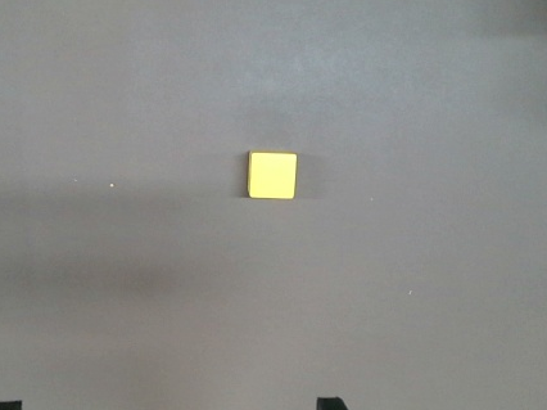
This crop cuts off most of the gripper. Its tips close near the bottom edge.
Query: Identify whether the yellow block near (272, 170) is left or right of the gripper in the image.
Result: right
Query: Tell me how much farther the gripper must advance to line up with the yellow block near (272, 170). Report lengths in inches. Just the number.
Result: 15.6
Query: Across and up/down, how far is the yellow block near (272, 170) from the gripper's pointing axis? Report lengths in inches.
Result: 3.6 to the right, then 3.0 up
